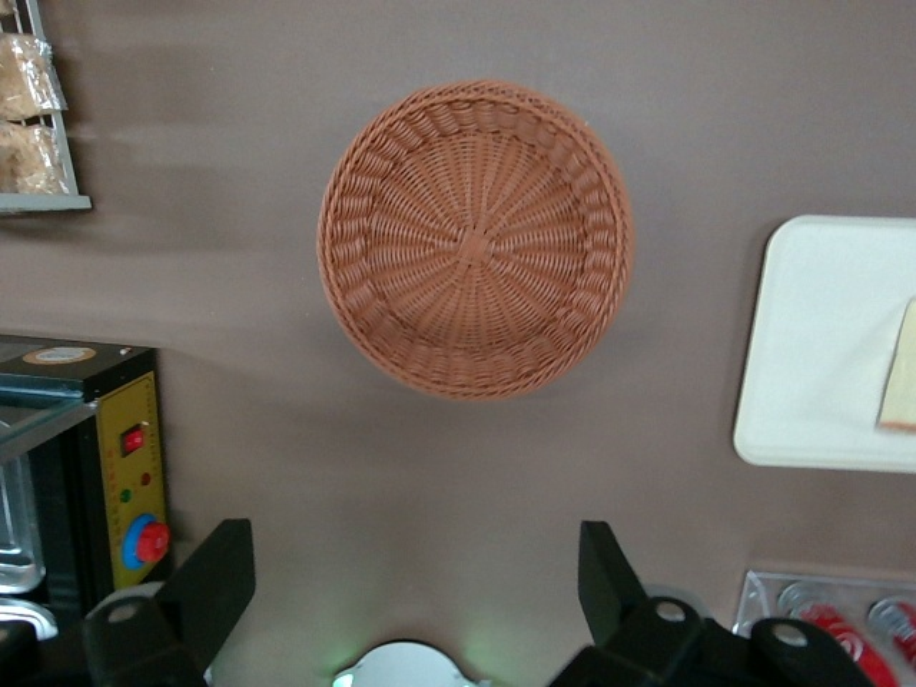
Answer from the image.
Give me the fingertip distance to the basket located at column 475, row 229.
A: 68 cm
B: 42 cm
B: 42 cm
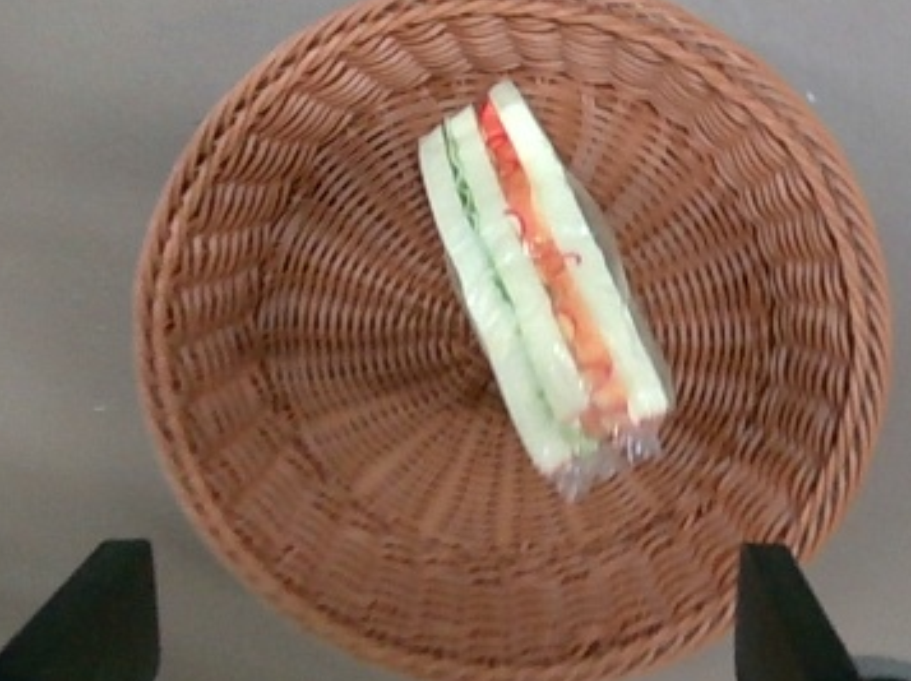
Give me the fingertip distance to the basket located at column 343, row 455.
A: 56 cm
B: 110 cm
C: 28 cm
D: 14 cm
C: 28 cm
